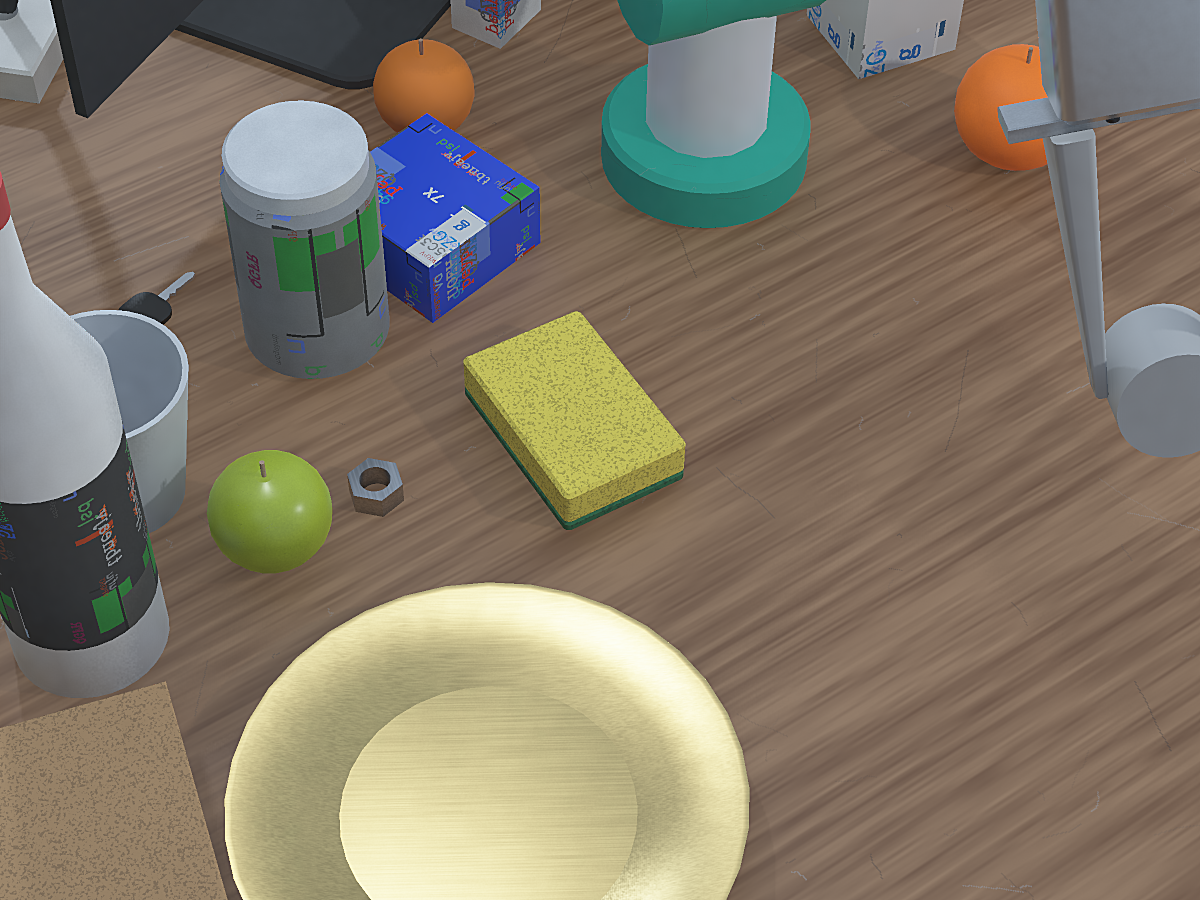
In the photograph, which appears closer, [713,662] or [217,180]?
[713,662]

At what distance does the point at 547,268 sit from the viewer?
1247 millimetres

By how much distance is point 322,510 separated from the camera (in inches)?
42.63

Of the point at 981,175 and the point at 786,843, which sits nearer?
the point at 786,843

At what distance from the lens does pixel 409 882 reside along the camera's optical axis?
3.254 feet

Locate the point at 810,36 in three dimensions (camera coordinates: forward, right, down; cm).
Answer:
(138.0, 13.2, -25.9)

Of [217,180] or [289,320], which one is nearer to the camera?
[289,320]

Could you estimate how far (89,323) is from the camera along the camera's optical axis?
1.098 metres

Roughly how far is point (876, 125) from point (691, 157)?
138 millimetres

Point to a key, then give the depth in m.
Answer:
[156, 302], 1.222 m

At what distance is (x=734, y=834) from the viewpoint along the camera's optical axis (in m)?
0.993

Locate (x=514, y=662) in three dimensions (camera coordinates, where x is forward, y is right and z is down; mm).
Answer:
(1064, -41, 103)

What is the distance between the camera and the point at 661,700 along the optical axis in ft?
3.428

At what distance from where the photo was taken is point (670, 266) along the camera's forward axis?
49.17 inches

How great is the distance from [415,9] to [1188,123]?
0.480m

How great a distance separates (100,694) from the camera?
1.058 metres

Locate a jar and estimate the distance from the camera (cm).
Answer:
[305,238], 110.3 cm

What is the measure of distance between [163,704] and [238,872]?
0.269 feet

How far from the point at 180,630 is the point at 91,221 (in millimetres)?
299
